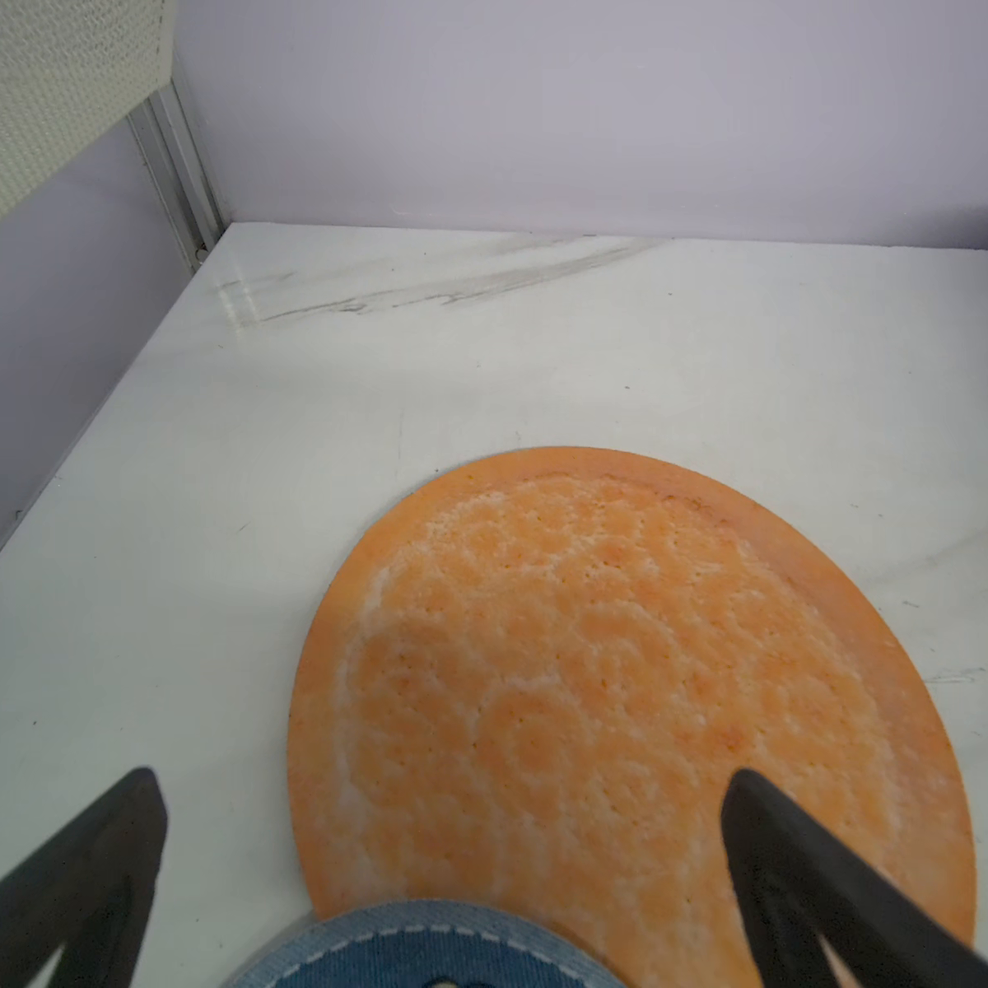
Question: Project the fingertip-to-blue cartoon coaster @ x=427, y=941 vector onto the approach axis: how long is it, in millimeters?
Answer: 20 millimeters.

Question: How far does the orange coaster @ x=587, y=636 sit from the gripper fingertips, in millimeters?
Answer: 118 millimeters.

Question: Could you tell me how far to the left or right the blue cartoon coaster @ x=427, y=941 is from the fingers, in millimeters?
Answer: Left: 7 millimeters.

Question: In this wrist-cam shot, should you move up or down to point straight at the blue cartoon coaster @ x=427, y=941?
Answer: Down.

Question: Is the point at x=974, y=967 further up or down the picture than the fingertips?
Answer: Down.

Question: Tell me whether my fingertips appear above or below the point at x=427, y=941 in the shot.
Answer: Above.

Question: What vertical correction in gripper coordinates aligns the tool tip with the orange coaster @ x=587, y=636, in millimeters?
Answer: Down: 49 millimeters.

